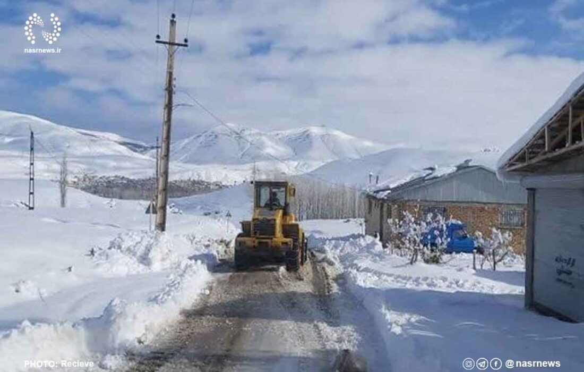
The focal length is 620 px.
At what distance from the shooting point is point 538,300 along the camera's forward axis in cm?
1363

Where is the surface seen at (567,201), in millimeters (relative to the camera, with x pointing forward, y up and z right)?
(12320, -311, 5470)

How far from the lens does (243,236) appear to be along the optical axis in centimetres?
2144

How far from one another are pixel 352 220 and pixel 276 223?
142 feet

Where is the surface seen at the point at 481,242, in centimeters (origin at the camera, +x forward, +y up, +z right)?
(2320, -209, 707)

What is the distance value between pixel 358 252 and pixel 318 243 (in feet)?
31.5

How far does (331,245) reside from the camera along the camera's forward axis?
32.2 metres

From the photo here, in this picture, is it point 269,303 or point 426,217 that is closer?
point 269,303

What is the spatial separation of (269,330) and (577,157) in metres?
6.67

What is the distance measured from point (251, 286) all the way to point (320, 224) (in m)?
41.7

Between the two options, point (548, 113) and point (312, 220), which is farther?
point (312, 220)

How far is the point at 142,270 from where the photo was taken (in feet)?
62.0

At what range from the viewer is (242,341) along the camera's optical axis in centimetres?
1028

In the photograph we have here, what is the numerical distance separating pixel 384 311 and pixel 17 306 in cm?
724

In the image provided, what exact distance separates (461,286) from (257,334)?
825cm

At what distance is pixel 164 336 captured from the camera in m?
10.5

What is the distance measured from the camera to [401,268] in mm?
20609

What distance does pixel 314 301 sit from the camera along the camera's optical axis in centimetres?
1464

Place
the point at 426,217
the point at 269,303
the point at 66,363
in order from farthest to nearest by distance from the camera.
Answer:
the point at 426,217 → the point at 269,303 → the point at 66,363

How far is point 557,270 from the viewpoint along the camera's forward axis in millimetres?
12703

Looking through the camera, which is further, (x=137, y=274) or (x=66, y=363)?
(x=137, y=274)

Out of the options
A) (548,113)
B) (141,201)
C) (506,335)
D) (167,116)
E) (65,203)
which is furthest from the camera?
(141,201)

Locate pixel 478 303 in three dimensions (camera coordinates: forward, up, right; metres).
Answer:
(13.41, -2.54, 4.03)
